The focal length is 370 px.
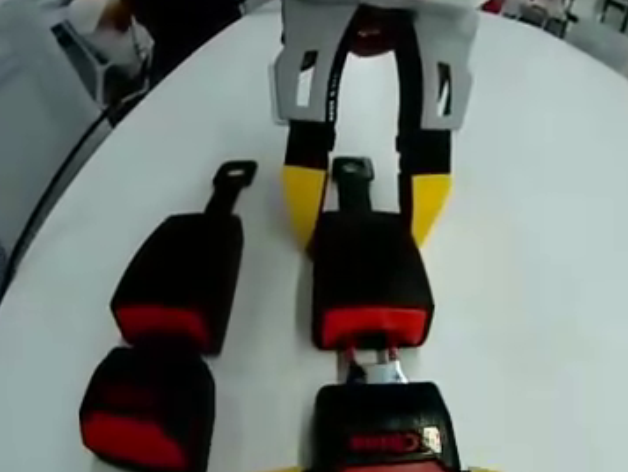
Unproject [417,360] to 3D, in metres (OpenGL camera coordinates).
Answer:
(0.047, -0.057, -0.160)

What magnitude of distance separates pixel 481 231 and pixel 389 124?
154mm

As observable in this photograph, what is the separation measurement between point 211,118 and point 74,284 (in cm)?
21.1

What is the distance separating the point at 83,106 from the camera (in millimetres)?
320

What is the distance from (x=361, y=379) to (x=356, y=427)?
3.3cm

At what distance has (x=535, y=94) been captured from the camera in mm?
460

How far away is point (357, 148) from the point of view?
0.979 feet

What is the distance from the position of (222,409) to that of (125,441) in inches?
1.86

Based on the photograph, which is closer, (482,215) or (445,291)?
(445,291)

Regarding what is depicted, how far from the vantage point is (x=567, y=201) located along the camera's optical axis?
25.8cm

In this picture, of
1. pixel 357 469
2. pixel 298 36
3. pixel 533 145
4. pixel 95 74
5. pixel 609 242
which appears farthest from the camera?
pixel 95 74

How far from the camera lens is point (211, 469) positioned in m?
0.12

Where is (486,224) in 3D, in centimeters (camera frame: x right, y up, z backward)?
(11.4, 1.0, -23.1)

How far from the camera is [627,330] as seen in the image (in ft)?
0.54

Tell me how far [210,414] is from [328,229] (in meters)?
0.10

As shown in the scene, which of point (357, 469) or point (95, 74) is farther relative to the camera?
point (95, 74)

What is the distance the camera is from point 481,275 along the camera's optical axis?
19.8cm

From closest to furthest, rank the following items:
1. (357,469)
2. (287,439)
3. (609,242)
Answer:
(357,469)
(287,439)
(609,242)

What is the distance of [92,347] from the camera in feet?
0.55

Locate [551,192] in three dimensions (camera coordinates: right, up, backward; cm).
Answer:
(19.4, 4.3, -26.5)

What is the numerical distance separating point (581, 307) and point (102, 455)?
0.26 m

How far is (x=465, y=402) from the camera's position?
14.3cm

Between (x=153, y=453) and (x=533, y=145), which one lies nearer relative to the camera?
(x=153, y=453)
